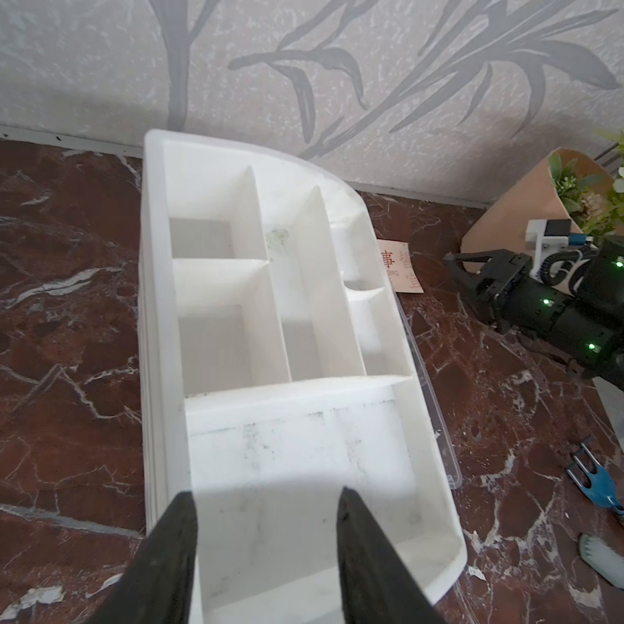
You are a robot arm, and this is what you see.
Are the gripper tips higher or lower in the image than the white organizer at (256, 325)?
lower
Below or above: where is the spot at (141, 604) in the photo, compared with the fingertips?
below
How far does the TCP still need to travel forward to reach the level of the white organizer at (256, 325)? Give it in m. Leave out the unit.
0.118
